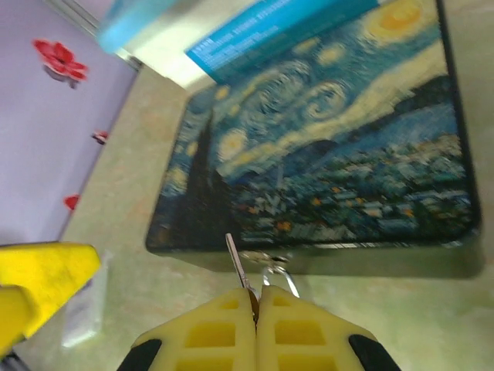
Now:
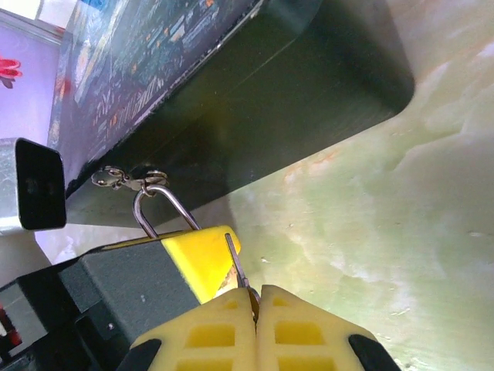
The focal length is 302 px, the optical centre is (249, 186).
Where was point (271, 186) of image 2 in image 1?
[353, 289]
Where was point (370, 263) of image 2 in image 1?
out of view
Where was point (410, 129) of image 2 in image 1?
[478, 293]
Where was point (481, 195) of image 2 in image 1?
out of view
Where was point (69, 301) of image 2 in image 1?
hidden
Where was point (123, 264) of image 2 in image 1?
hidden
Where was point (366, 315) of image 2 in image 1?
out of view
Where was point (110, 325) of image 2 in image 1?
out of view
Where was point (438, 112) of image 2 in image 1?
out of view
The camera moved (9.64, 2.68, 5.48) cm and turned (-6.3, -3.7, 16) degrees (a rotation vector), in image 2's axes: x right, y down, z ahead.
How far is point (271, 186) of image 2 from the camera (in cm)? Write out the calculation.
Same point in image 1: (353, 289)
Lens distortion: small
Without the rotation = (353, 289) rotated by (6.3, 3.7, -16) degrees = (392, 221)
Shift in x = 392 - 271 = 121 px
Pixels from centre = 392 - 249 = 143 px
Depth = (focal length * move right - pixels from centre * move ahead) / shift = (302 * 9.64 - 143 * 5.48) / 121 = (2911.28 - 783.64) / 121 = 2127.64 / 121 = 17.6 cm
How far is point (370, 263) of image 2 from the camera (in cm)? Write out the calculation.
Same point in image 1: out of view, so can't triangulate
Depth ~ 12.6 cm
